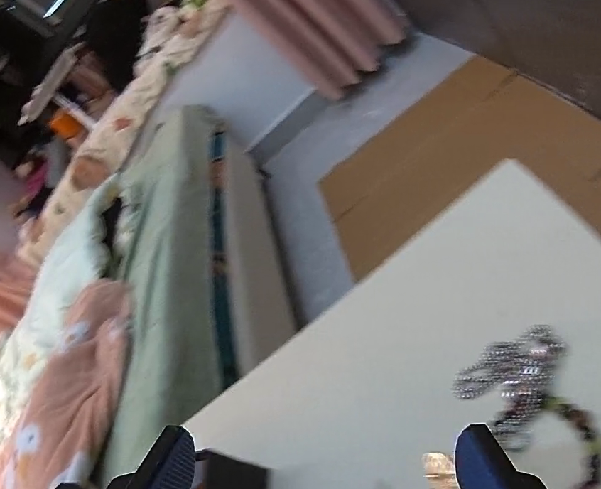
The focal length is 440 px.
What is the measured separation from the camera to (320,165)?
147.1 centimetres

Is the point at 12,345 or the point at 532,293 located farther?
the point at 12,345

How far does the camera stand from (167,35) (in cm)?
153.9

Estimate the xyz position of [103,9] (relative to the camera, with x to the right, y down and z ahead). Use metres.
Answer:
(-0.915, -1.137, 1.696)

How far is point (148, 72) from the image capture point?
1531 millimetres

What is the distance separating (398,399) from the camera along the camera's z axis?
0.249 m

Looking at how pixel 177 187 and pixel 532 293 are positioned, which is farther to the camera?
pixel 177 187

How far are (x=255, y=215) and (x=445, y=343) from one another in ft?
3.313

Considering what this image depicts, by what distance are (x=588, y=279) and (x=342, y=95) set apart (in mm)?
1473

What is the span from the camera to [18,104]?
6.352ft

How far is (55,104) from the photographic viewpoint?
5.411ft

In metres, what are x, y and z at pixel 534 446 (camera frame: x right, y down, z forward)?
(0.114, 0.094, 0.173)

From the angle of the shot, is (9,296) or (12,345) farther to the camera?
(9,296)

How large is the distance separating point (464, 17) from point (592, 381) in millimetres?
1152

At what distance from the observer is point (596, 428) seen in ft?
0.505

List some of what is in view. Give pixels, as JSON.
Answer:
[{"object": "bracelet", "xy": [589, 448]}, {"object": "chain", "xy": [511, 367]}]

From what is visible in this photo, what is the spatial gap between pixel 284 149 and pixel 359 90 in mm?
389

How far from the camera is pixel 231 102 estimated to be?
164.7cm
